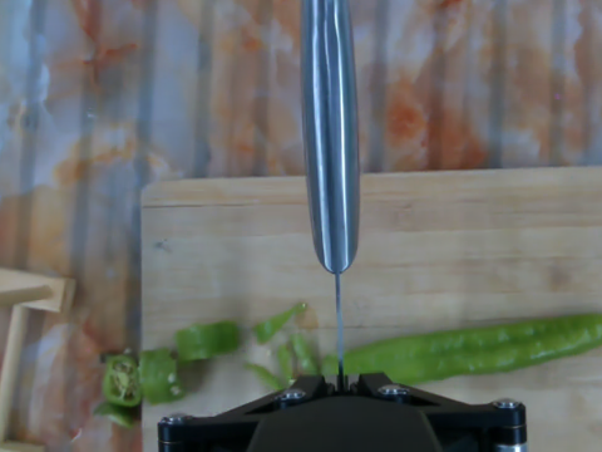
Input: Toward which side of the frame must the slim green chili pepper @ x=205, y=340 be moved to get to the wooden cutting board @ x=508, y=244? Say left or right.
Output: Right
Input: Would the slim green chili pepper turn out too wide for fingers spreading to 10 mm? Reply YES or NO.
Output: YES
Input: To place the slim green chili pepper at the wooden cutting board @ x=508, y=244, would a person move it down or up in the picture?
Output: Up
